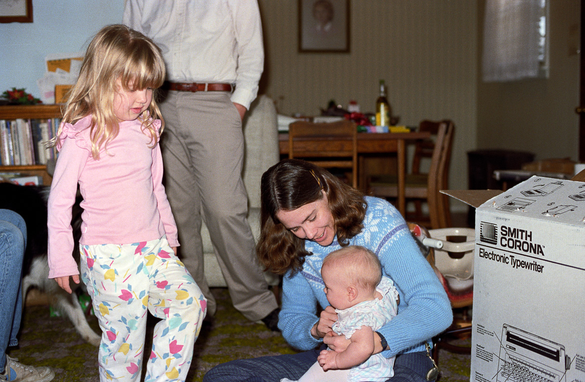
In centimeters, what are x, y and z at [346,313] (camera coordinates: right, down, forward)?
(13, 29, 117)

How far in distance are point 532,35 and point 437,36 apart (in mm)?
1405

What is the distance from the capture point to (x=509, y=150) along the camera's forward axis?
14.7 ft

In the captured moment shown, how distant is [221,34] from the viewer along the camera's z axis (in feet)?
6.32

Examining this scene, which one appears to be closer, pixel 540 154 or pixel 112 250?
pixel 112 250

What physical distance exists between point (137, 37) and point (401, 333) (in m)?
0.97

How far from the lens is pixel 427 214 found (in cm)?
514

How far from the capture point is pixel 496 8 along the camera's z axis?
14.9ft

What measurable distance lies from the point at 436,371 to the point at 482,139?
4487 mm

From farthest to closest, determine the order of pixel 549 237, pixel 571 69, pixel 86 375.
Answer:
pixel 571 69 → pixel 86 375 → pixel 549 237

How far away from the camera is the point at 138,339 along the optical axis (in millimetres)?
1287

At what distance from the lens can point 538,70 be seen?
405 cm

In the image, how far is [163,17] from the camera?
1878 mm

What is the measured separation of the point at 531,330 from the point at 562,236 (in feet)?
0.75

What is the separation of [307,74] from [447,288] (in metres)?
3.98

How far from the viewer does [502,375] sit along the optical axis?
1.19 m

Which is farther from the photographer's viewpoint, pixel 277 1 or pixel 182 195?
pixel 277 1

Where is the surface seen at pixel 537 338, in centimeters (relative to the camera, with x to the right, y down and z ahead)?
(53, 32, 110)

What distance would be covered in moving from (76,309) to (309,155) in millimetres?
1494

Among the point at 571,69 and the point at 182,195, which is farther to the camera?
the point at 571,69

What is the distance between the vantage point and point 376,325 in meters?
1.14

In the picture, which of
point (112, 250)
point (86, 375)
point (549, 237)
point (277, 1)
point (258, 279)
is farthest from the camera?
point (277, 1)

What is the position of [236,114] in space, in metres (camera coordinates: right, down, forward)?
(-0.21, -0.30, 1.93)
